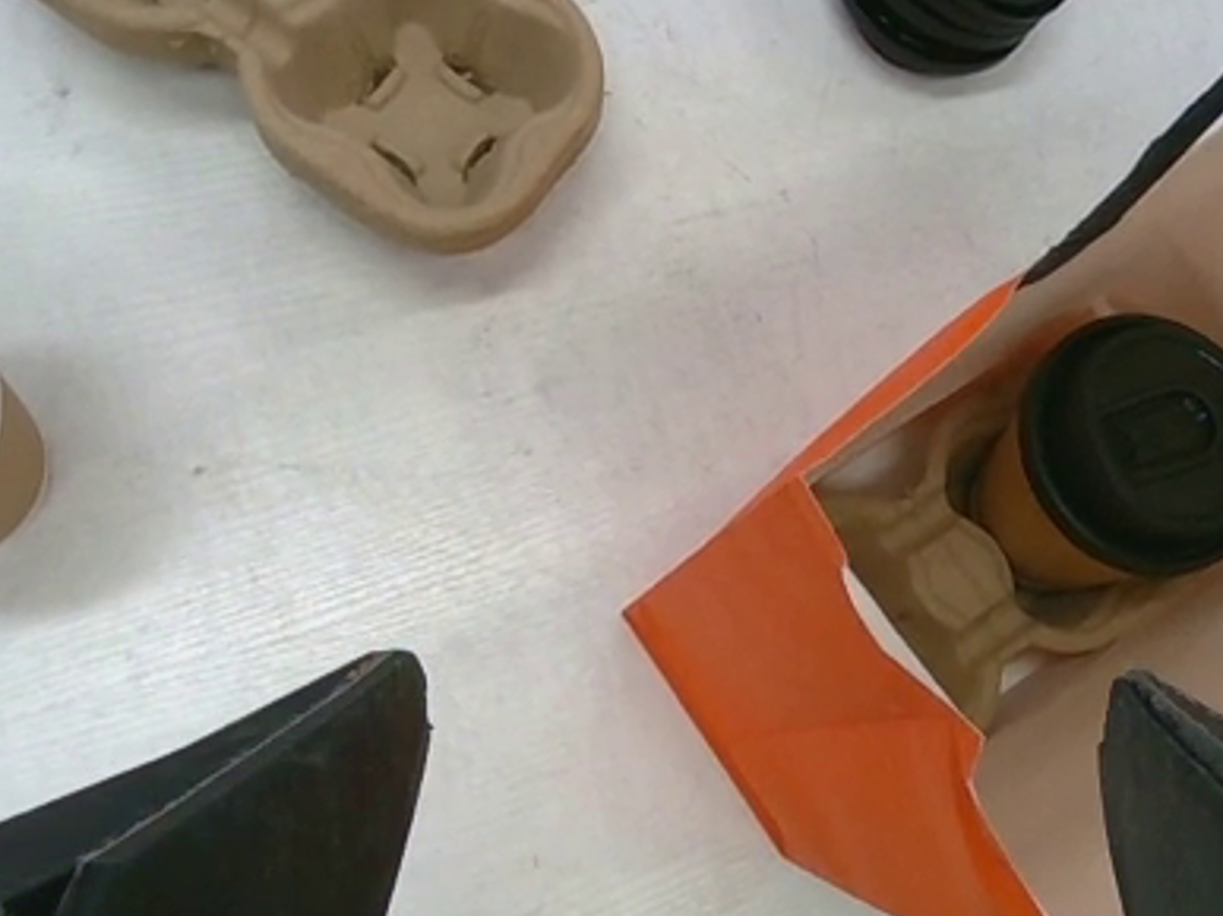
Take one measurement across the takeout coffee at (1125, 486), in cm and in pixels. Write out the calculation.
True size: about 8.4 cm
Opposite edges: (1125, 317), (1125, 579)
Size in the image = 579 - 317 = 262 px
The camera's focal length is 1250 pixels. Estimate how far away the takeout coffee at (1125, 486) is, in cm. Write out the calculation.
Depth = focal length * true size / size in the image = 1250 * 8.4 / 262 = 40.1 cm
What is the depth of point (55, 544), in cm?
41.9
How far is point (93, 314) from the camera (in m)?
0.432
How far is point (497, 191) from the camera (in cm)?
41.3
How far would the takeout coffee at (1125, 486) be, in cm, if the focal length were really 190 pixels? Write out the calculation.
Depth = focal length * true size / size in the image = 190 * 8.4 / 262 = 6.1 cm
